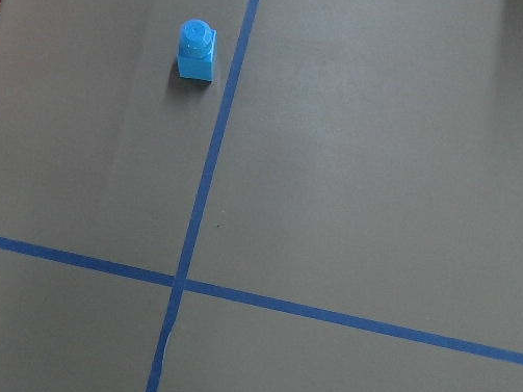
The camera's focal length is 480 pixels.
the depth at the small blue block?
Options: 41.4 centimeters | 78.3 centimeters | 147.9 centimeters
-> 41.4 centimeters
How wide do my fingers need to spread to hold the small blue block?
-> 3.1 centimeters
